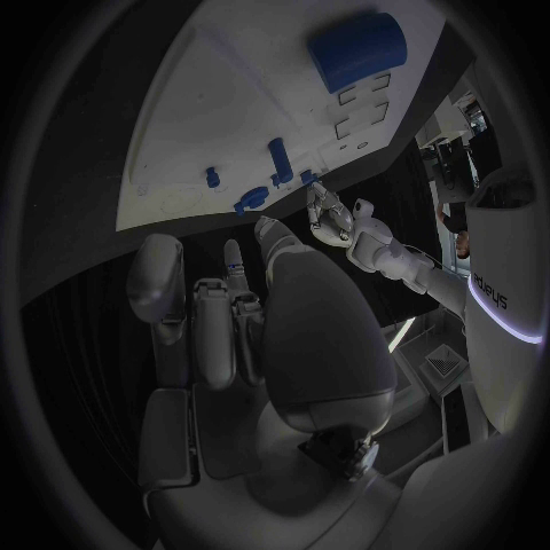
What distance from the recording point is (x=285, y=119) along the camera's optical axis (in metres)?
0.11

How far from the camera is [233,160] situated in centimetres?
14.5

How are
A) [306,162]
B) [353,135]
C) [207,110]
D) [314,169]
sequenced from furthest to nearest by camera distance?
[314,169] > [306,162] > [353,135] > [207,110]

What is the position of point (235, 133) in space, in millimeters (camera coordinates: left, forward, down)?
(30, 107, -95)

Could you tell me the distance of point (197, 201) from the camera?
22.1 cm

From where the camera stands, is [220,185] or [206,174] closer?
[206,174]

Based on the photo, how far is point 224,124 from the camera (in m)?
0.09

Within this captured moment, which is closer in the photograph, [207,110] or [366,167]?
[207,110]

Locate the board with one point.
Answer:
[219, 103]

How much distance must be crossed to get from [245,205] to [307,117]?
204 mm

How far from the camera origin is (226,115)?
0.09 meters

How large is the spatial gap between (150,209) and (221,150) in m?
0.13

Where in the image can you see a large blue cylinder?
(356,48)

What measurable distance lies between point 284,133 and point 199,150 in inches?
3.35

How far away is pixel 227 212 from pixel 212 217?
1.44 inches

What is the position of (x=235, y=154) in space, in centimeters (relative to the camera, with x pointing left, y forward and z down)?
(3.6, 13.5, -9.7)

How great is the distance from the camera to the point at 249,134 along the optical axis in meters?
0.12

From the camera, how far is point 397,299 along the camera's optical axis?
1110mm

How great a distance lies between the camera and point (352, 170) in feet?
1.31
